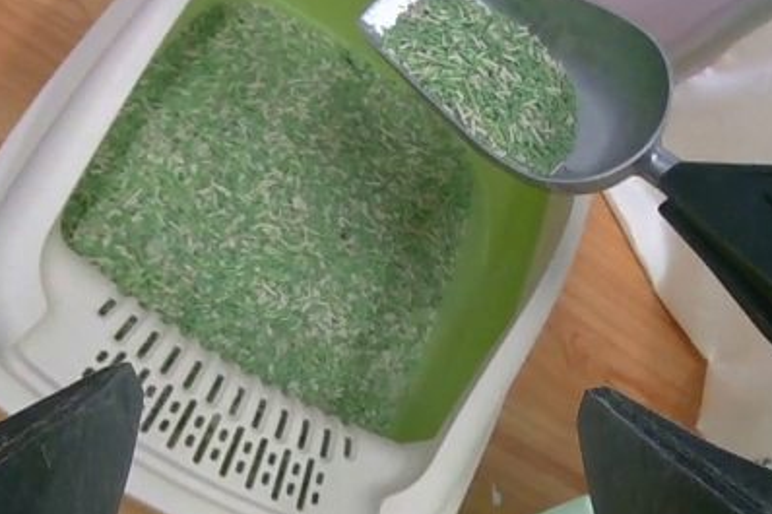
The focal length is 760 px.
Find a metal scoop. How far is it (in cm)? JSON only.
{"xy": [613, 63], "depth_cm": 31.2}
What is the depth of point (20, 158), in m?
0.33
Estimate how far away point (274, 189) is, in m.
0.46
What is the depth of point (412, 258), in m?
0.51
